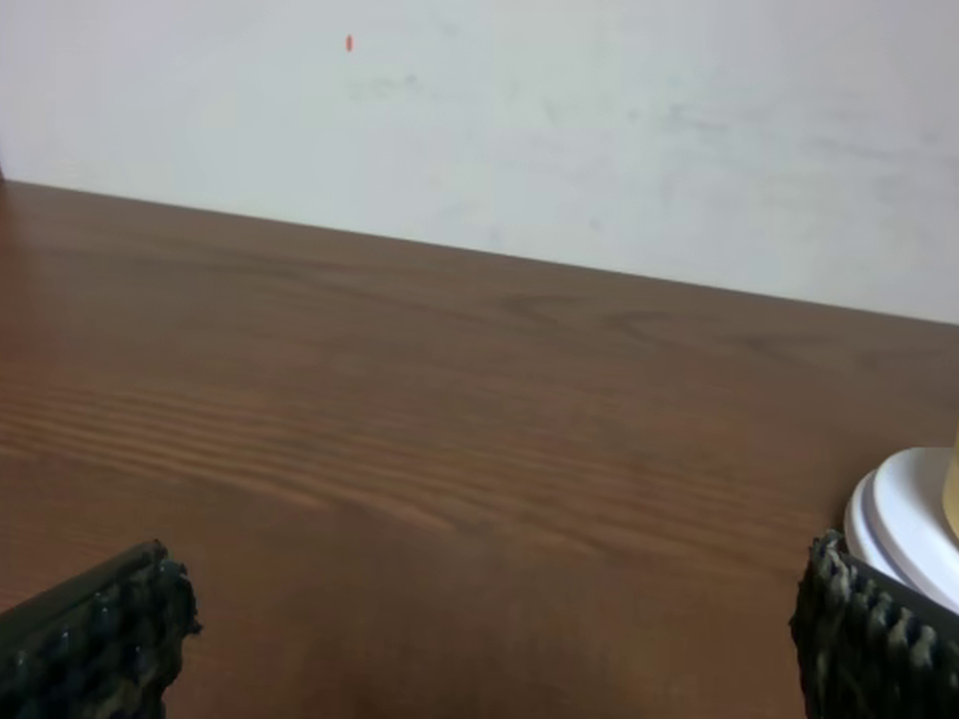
(1) With respect to the gripper, is the white scale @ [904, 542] located on the left or on the right?
Solution: To line up with the white scale, the gripper must shift right.
(2) what is distance of the white scale to the camera
Solution: The white scale sits 29.4 centimeters from the camera.
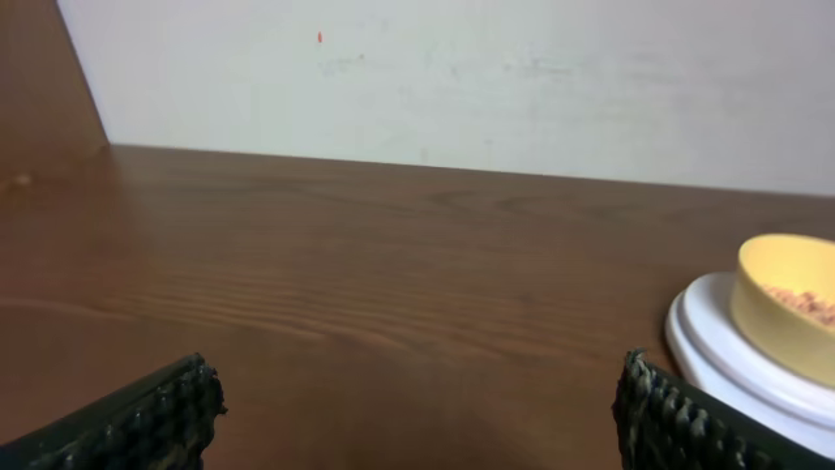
(3) With respect to the gripper, is the white scale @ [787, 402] located on the left or on the right?
Solution: To line up with the white scale, the gripper must shift right.
(4) what is distance of the white scale to the camera
Solution: The white scale sits 24.8 centimeters from the camera.
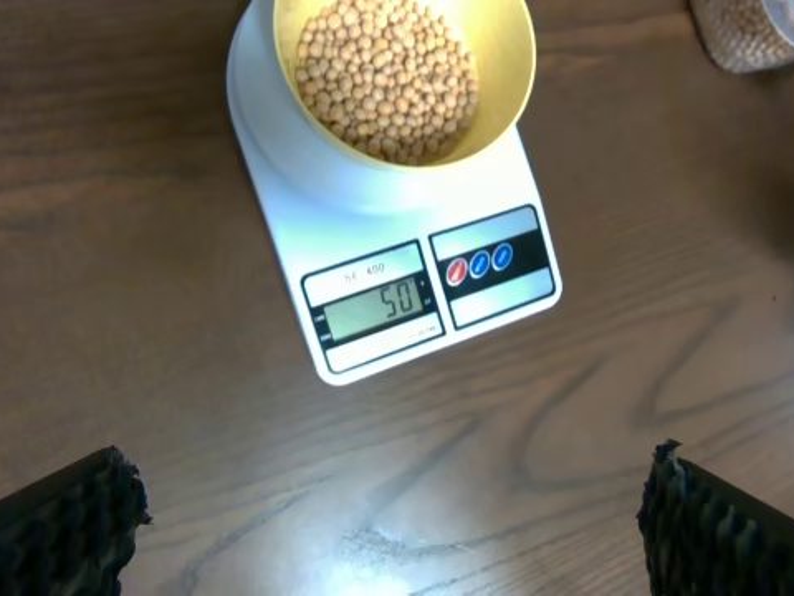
(5) With respect to the gripper, is the pale yellow bowl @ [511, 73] located on the left or on the right?
Solution: To line up with the pale yellow bowl, the gripper must shift right.
(6) what is distance of the display to the camera
Solution: The display sits 29.0 centimeters from the camera.
